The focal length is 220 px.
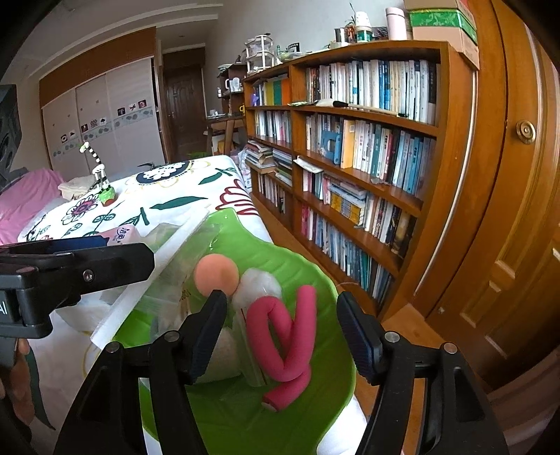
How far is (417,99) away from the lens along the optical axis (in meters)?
0.46

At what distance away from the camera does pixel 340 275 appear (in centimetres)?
112.6

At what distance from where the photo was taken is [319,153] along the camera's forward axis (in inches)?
40.55

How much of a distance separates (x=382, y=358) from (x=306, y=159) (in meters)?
1.05

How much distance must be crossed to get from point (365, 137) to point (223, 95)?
2129 millimetres

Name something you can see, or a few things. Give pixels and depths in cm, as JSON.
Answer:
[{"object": "twisted pink foam roller", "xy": [287, 336], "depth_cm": 13.0}, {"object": "peach round puff", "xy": [216, 273], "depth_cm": 16.0}, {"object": "tray", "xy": [315, 277], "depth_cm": 17.0}, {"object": "white cotton wad", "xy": [257, 285], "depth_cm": 16.2}]

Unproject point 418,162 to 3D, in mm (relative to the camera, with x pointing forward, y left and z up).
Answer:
(562, -443, 241)

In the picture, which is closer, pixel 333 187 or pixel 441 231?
pixel 441 231

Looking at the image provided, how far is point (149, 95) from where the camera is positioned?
2.40 meters

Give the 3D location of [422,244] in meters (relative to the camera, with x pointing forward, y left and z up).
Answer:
(0.600, -0.470, -0.023)

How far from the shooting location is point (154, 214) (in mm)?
328

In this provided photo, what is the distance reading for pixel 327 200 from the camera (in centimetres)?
109.8

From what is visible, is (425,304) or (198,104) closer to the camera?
(425,304)

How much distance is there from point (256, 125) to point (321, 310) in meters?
1.76

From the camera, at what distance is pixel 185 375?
0.06m

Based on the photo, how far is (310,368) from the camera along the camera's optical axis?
4.87 inches

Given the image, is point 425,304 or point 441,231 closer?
point 441,231

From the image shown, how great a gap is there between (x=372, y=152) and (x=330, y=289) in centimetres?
74.9
